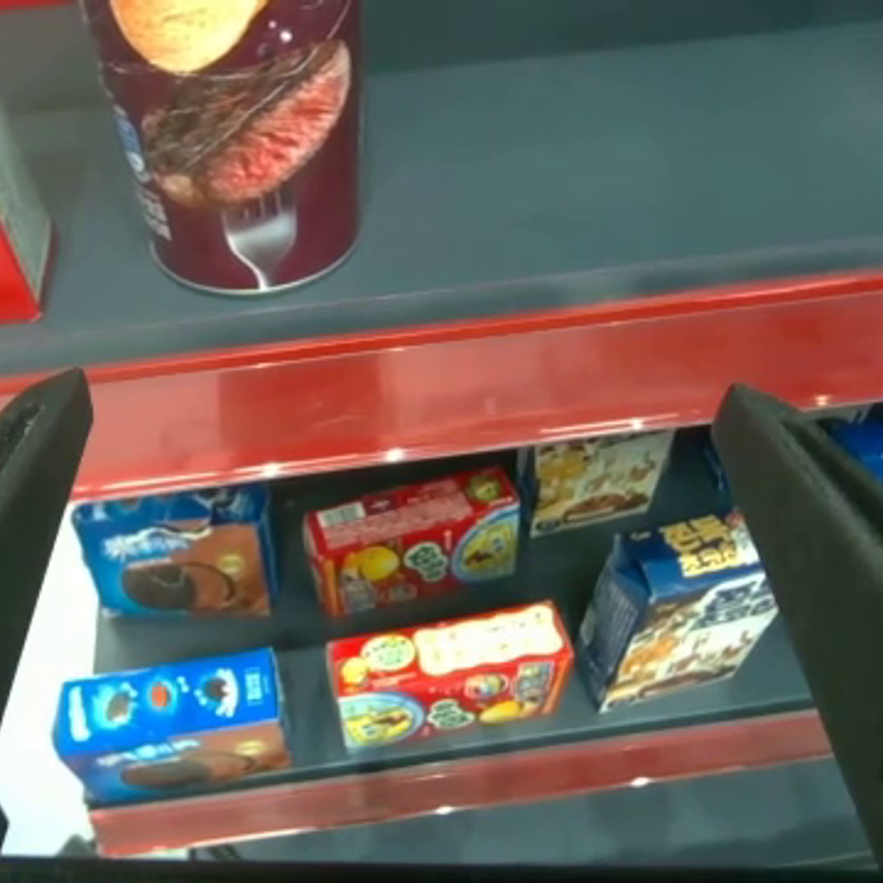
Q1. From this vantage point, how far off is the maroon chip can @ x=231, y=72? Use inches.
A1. ~6.7 in

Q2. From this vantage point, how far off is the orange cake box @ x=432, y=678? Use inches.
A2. ~17.3 in

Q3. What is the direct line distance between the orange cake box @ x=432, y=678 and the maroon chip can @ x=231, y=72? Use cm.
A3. ~34.4 cm

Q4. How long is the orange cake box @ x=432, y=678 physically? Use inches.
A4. ~5.2 in

